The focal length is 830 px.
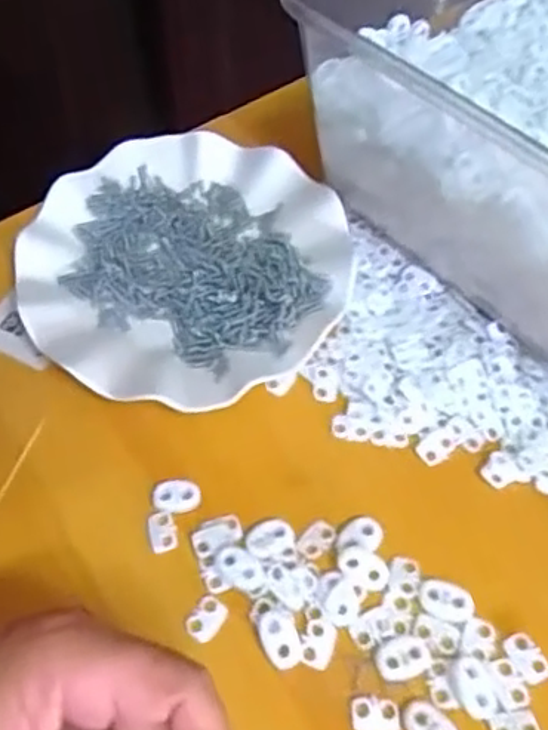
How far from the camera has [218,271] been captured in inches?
18.11

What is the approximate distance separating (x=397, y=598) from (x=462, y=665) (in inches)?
1.38

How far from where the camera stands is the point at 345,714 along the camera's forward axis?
35.7cm

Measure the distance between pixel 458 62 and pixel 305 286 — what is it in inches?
6.49

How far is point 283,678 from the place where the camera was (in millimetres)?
363

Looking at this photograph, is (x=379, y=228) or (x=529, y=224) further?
(x=379, y=228)

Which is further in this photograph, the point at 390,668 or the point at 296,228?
the point at 296,228

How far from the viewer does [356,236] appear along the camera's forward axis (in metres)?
0.482

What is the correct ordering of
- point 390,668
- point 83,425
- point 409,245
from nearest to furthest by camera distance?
point 390,668
point 83,425
point 409,245

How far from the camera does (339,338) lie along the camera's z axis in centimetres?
45.0

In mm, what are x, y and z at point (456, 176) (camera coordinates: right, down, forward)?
(86, -91, 397)

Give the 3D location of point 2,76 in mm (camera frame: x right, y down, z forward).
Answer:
(-263, -280, 753)

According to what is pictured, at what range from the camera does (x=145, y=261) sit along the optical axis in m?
0.465

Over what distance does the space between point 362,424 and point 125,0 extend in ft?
1.621

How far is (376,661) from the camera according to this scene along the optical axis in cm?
36.6

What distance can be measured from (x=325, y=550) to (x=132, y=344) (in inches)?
5.69

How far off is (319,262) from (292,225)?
0.035m

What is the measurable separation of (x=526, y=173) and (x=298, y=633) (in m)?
0.239

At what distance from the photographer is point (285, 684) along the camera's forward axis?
1.187ft

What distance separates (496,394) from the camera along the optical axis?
1.404 feet

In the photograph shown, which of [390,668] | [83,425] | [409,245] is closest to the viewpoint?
[390,668]

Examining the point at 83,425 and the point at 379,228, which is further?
the point at 379,228

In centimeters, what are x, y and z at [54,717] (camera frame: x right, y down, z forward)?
(-7.2, 11.2, 27.5)
